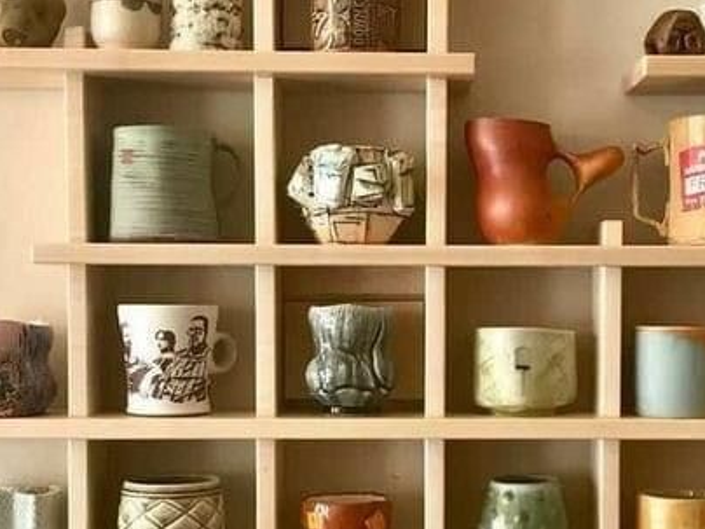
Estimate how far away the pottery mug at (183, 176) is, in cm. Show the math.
Edge pixels: (108, 183), (240, 183)
Actual span ≈ 10.3 cm
Span in pixels = 240 - 108 = 132 px
Focal length ≈ 1380 px
Distance from the camera = focal length × actual span / span in pixels = 1380 × 10.3 / 132 = 107.7 cm
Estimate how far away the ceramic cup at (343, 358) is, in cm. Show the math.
Edge pixels: (350, 302), (350, 413)
Actual span ≈ 8.7 cm
Span in pixels = 413 - 302 = 111 px
Distance from the camera = focal length × actual span / span in pixels = 1380 × 8.7 / 111 = 108.2 cm
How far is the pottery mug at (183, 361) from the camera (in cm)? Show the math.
Edge pixels: (122, 361), (235, 361)
Actual span ≈ 8.9 cm
Span in pixels = 235 - 122 = 113 px
Distance from the camera = focal length × actual span / span in pixels = 1380 × 8.9 / 113 = 108.7 cm
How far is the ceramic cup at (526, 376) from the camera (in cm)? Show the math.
Edge pixels: (473, 371), (578, 371)
Actual span ≈ 8.2 cm
Span in pixels = 578 - 473 = 105 px
Distance from the camera = focal length × actual span / span in pixels = 1380 × 8.2 / 105 = 107.8 cm
